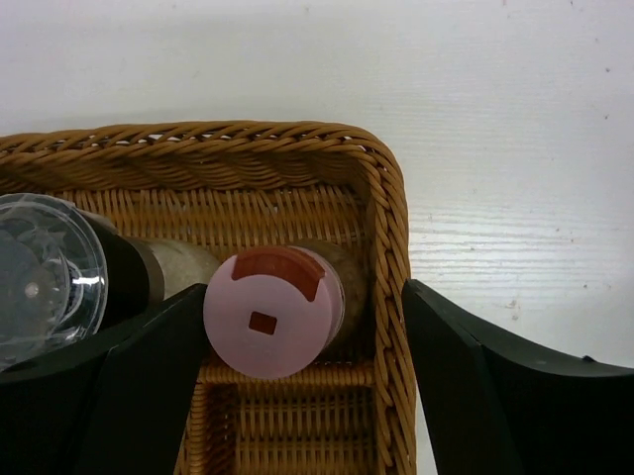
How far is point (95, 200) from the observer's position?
0.27 m

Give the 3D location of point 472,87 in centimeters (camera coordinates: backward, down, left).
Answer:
(-25.9, -10.3, -10.3)

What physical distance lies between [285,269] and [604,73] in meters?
0.26

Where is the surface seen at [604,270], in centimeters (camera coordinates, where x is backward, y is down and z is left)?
(-23.6, 1.8, -17.5)

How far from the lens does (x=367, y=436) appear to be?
0.23m

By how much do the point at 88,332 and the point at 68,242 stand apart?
0.03 meters

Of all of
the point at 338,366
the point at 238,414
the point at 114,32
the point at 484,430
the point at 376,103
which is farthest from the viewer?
the point at 114,32

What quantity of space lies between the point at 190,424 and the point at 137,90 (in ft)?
0.76

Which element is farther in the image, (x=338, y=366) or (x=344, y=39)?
(x=344, y=39)

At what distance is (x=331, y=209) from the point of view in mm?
246

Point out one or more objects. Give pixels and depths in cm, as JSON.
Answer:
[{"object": "pink-capped jar", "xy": [272, 312], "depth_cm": 13.5}]

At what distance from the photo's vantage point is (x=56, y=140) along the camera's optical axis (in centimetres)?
21.6

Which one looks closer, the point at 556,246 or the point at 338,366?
the point at 338,366

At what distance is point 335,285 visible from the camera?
150 millimetres

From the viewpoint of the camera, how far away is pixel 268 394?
9.39 inches

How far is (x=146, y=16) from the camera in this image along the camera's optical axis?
291 mm

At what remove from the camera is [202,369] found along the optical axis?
0.19 metres

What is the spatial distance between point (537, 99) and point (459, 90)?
0.166 feet
